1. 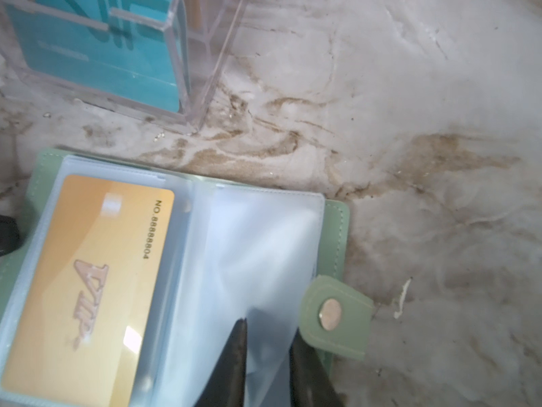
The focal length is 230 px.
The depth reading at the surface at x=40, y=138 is 12.1 cm.
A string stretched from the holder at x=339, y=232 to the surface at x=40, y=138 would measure 16.5 cm.
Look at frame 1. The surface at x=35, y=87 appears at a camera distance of 12.7 cm.
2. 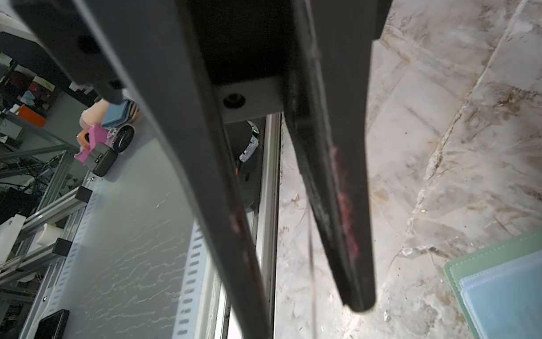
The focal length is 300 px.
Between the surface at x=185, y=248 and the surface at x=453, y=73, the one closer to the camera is the surface at x=453, y=73.
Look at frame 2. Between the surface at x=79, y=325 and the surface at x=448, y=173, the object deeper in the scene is the surface at x=79, y=325.
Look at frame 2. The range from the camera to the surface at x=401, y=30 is 36.0 cm.
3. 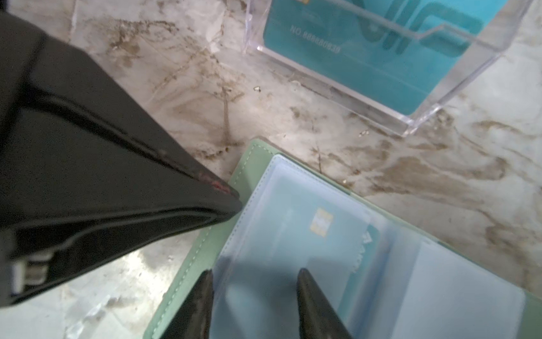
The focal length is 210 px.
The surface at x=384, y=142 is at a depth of 12.1 cm.
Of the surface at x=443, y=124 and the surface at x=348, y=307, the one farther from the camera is the surface at x=443, y=124.
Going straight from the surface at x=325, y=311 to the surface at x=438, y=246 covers 7.0 cm.
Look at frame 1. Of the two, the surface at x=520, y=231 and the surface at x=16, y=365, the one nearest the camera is the surface at x=16, y=365.
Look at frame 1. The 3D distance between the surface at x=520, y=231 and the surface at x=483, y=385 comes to 7.0 cm.
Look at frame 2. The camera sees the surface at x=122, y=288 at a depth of 46.7 cm.
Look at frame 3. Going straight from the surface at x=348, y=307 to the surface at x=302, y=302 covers 2.5 cm.
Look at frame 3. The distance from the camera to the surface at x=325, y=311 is 7.2 cm.
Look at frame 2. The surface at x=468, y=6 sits 31.2 cm from the camera.
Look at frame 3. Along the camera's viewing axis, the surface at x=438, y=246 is 10.7 cm out.
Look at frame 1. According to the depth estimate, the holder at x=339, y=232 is 11.3 cm from the camera.
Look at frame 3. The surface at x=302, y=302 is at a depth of 8.9 cm.
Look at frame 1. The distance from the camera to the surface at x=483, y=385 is 10.3 cm.
